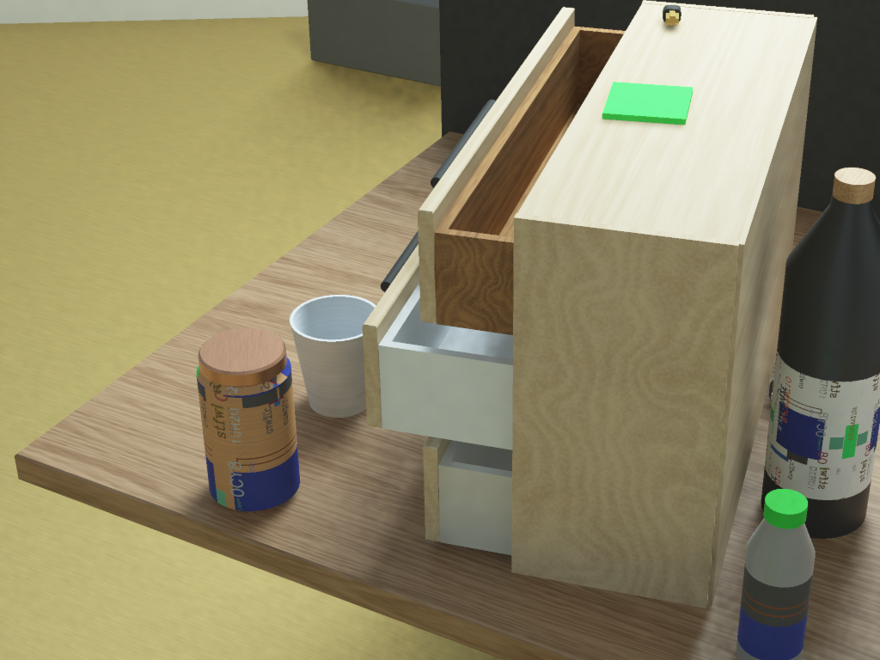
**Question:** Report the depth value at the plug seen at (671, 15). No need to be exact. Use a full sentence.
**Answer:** The plug seen at (671, 15) lies at roughly 1.4 m from the camera.

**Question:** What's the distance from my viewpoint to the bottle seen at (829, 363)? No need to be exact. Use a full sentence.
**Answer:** The camera is separated from the bottle seen at (829, 363) by 1.3 m.

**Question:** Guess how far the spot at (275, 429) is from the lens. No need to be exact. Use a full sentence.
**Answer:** From the viewpoint of this photo, the spot at (275, 429) is 1.3 m away.

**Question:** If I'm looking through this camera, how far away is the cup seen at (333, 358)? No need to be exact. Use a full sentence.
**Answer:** From the viewpoint of this photo, the cup seen at (333, 358) is 1.5 m away.

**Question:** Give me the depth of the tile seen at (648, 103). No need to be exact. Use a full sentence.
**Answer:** Looking through the camera, the tile seen at (648, 103) is about 1.3 m away.

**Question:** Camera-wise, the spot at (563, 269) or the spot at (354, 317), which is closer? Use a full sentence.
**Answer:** Of the spot at (563, 269) and the spot at (354, 317), the shallower in depth is the spot at (563, 269).

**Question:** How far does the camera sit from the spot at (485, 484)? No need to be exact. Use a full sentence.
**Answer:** The camera sees the spot at (485, 484) at a depth of 1.3 m.

